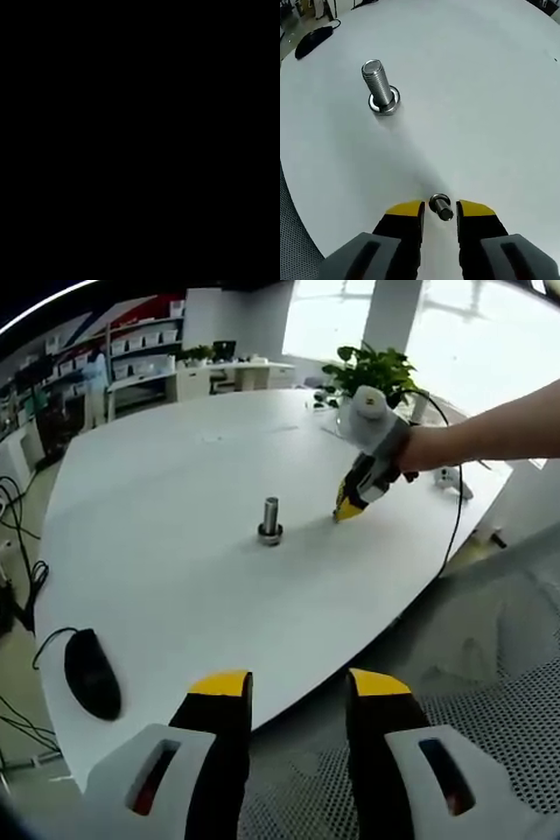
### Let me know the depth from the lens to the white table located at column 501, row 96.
16.8 centimeters or so.

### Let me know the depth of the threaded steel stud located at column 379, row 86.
12.1 centimeters or so.

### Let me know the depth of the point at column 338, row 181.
14.4 centimeters or so.

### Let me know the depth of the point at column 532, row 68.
18.6 centimeters or so.

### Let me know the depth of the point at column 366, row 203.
13.7 centimeters or so.

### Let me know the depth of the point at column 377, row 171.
14.7 centimeters or so.

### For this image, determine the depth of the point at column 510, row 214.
About 12.6 centimeters from the camera.

